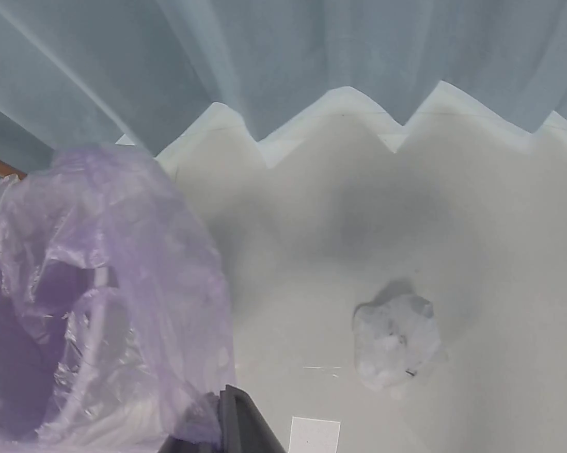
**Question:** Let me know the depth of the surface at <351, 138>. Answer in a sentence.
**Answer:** From where the picture was taken, the surface at <351, 138> is about 42.0 cm away.

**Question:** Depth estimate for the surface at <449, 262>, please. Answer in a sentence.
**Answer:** The image puts the surface at <449, 262> at a depth of 32.3 cm.

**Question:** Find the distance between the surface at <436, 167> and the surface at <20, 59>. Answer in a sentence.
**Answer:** In the real scene, the surface at <436, 167> and the surface at <20, 59> are separated by 63.2 cm, point to point.

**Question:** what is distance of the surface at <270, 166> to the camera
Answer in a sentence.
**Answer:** The camera sees the surface at <270, 166> at a depth of 42.4 cm.

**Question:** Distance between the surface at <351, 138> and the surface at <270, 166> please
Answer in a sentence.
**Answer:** The surface at <270, 166> lies at a distance from the surface at <351, 138> of about 13.6 cm.

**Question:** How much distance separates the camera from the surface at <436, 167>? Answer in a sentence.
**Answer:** In camera coordinates, the surface at <436, 167> has a depth of 37.7 cm.

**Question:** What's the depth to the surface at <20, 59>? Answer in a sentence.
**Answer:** In camera coordinates, the surface at <20, 59> has a depth of 24.1 cm.

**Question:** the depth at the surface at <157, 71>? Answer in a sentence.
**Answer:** The z-distance from the camera to the surface at <157, 71> is 33.0 cm.

